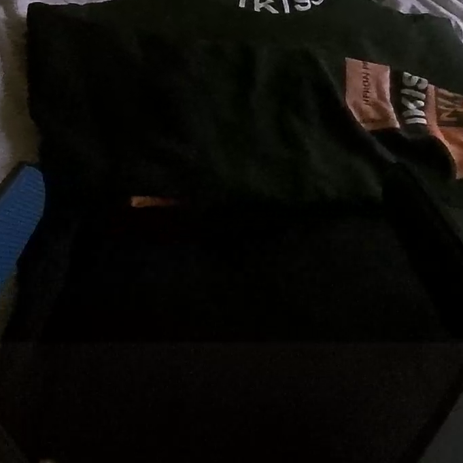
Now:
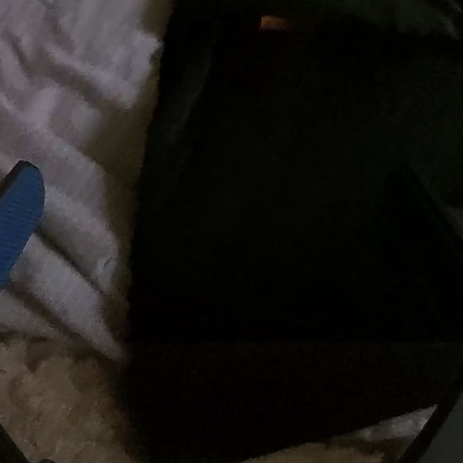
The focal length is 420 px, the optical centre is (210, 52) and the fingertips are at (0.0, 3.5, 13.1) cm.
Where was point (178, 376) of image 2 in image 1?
out of view
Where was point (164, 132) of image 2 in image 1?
[23, 334]
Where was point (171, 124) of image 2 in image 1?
[30, 325]
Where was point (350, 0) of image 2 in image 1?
[248, 162]
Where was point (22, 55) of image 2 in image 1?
out of view
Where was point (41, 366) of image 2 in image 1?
out of view
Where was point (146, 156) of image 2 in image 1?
[1, 362]
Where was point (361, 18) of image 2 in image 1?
[260, 190]
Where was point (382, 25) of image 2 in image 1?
[286, 196]
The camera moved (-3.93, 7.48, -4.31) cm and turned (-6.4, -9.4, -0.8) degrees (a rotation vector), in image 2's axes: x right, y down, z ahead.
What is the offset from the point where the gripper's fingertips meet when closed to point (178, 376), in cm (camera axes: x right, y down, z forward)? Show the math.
Same point in image 1: out of view, so can't triangulate
Depth by eye ~ 14.3 cm
Right of the camera ~ -1.4 cm
Down from the camera ~ 14.2 cm
Offset = (right, down, depth) - fingertips = (-1.4, 14.2, 14.3) - (0.0, 3.5, 13.1) = (-1.4, 10.7, 1.2) cm
Between the fingers? no
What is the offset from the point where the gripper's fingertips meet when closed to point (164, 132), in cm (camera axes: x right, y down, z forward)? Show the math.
Same point in image 1: (23, 334)
Lens distortion: too large to triangulate
Depth by eye ~ 19.9 cm
Right of the camera = (x - centre x) * depth / focal length = (164 - 210) * 19.9 / 420 = -2.2 cm
Down from the camera = (y - centre y) * depth / focal length = (132 - 52) * 19.9 / 420 = 3.8 cm
Offset = (right, down, depth) - fingertips = (-2.2, 3.8, 19.9) - (0.0, 3.5, 13.1) = (-2.2, 0.3, 6.8) cm
Between the fingers? no
